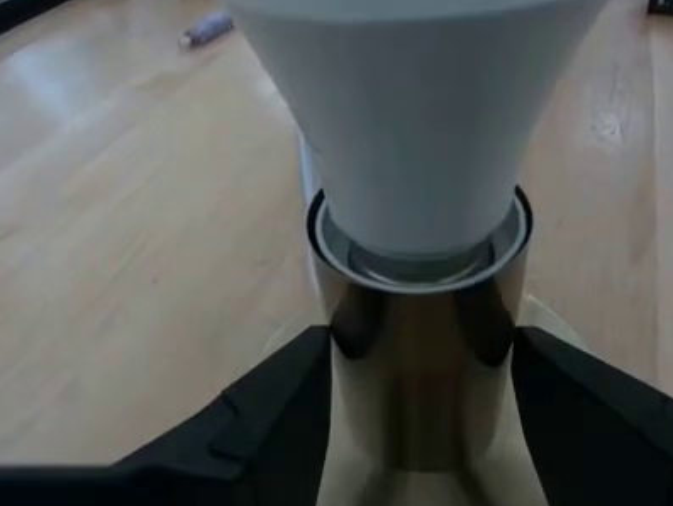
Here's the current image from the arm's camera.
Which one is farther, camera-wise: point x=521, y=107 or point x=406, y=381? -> Point x=406, y=381
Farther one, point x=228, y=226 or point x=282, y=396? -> Point x=228, y=226
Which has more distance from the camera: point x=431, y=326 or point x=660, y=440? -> Point x=431, y=326
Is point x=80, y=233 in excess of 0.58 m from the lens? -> No
